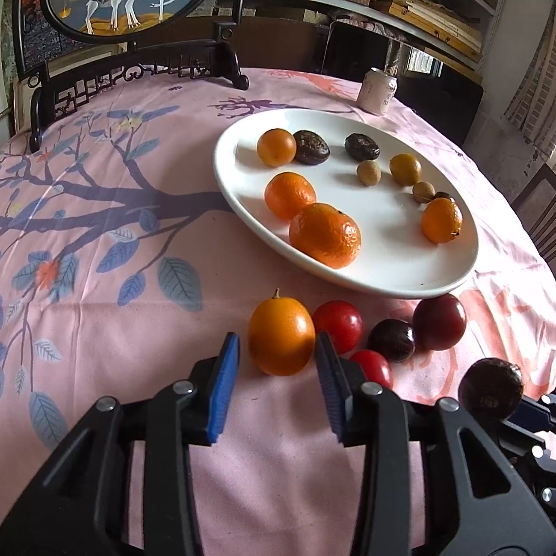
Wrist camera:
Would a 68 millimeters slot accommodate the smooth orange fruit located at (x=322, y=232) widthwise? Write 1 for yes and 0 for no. 1
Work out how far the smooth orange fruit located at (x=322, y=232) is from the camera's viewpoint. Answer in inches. 5.7
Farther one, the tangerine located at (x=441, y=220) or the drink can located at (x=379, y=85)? drink can
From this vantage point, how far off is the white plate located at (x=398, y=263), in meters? 0.191
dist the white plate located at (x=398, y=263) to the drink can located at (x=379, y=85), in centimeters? 39.1
